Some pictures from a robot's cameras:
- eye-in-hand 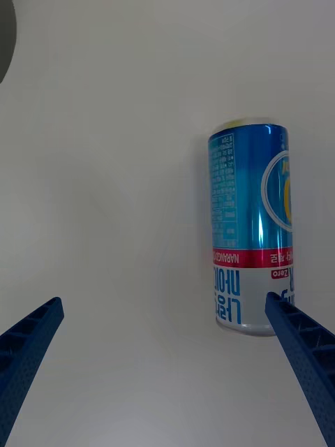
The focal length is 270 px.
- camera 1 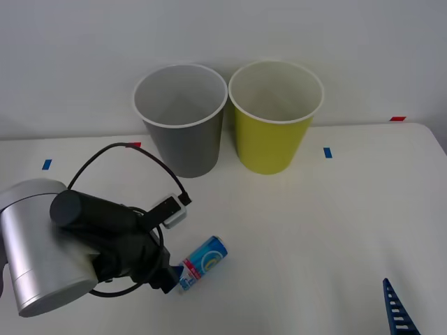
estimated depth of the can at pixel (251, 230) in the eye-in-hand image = 0.165 metres
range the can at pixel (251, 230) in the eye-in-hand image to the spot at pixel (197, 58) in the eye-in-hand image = 0.151 metres
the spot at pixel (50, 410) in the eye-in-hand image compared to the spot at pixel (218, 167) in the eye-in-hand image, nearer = the spot at pixel (218, 167) in the eye-in-hand image
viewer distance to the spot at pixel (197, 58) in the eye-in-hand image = 0.221 metres
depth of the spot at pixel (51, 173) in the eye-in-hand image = 0.229 metres
